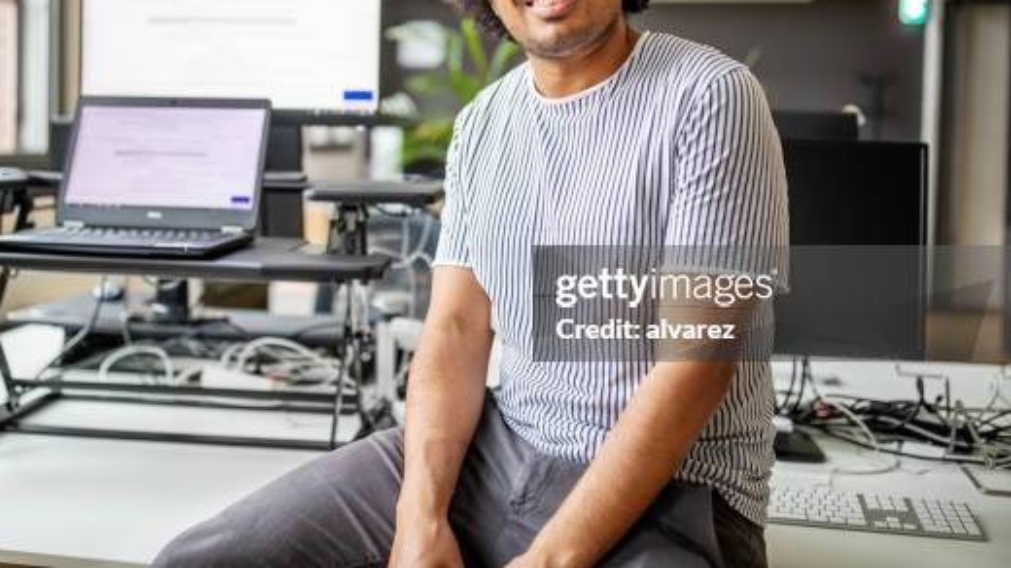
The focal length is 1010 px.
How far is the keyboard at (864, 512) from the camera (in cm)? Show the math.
Edges: (770, 502), (980, 520)
Physical span ≈ 31.6 cm
Span in pixels = √((980 − 770)² + (520 − 502)²) = 211 px
Depth = focal length × physical span / span in pixels = 1010 × 31.6 / 211 = 151.3 cm
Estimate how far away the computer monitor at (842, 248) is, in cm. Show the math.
Edges: (851, 139), (851, 358)
Physical span ≈ 38.4 cm
Span in pixels = 358 − 139 = 219 px
Depth = focal length × physical span / span in pixels = 1010 × 38.4 / 219 = 177.1 cm
